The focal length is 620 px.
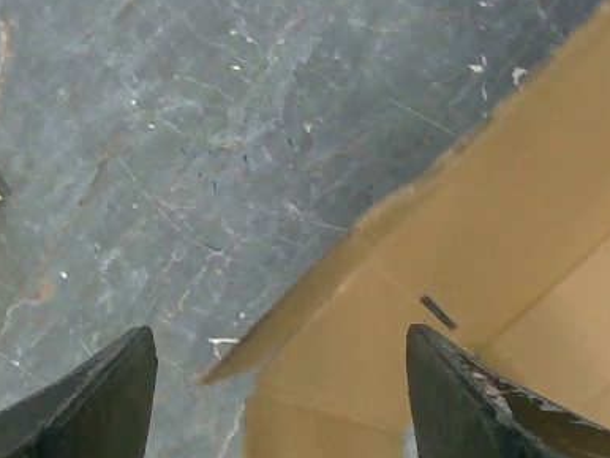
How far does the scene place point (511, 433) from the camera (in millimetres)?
82

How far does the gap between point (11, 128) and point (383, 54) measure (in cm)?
28.2

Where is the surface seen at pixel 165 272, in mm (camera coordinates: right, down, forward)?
(-95, 30, 415)

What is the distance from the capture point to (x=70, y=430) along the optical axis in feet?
0.290

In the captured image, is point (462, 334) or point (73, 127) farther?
point (73, 127)

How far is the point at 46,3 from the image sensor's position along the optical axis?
47.5cm

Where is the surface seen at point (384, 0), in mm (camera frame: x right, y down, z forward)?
(52, -149, 411)

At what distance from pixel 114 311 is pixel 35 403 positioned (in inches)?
13.24

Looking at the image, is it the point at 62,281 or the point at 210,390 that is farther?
the point at 62,281

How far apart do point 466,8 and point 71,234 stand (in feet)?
1.006

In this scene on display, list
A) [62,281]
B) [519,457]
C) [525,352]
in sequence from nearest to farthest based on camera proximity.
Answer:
[519,457] < [525,352] < [62,281]

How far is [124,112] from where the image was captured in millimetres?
443

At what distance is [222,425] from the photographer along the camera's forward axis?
38.7 centimetres

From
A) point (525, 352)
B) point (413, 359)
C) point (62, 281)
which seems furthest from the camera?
point (62, 281)

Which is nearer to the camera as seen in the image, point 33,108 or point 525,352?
point 525,352

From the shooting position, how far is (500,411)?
0.296 ft

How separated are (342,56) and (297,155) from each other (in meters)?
0.072

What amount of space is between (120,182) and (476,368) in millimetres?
366

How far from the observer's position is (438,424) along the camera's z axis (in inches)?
4.50

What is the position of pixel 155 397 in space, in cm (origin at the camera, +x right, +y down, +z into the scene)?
(-9.9, 11.2, 40.1)

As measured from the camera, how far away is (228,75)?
0.428m

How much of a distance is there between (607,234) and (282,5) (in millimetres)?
254

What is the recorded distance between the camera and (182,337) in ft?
1.325
